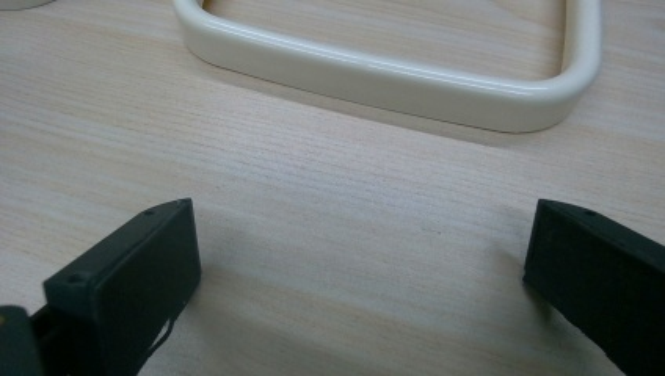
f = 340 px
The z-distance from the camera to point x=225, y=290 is 4 in.
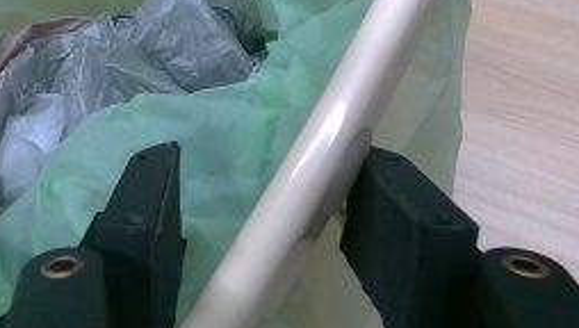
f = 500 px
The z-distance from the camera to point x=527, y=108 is 10 in.
